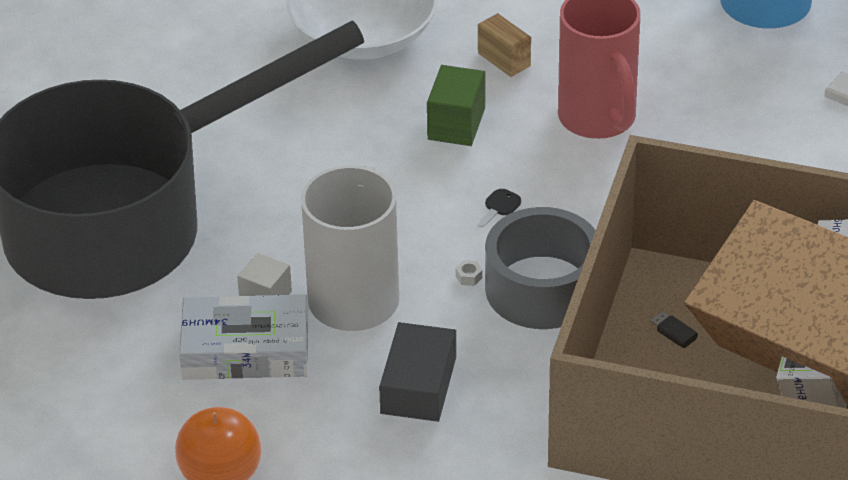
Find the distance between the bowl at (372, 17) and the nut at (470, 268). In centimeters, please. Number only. 34
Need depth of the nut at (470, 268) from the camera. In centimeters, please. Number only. 223
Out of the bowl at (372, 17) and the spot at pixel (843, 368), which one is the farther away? bowl at (372, 17)
